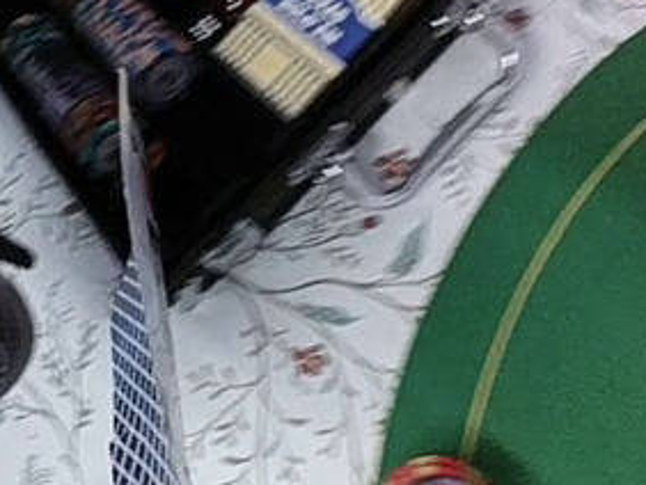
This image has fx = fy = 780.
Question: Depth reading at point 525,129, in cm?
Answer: 34.1 cm.

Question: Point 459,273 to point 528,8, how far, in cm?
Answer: 13.2 cm.

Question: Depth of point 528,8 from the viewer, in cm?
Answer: 35.6 cm.

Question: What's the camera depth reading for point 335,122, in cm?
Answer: 33.9 cm.

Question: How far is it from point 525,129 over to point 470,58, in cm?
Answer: 4.5 cm.

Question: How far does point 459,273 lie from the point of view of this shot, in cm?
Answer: 33.1 cm.

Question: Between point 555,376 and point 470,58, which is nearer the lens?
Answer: Point 555,376.

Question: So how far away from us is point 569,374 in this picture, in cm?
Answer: 30.4 cm.

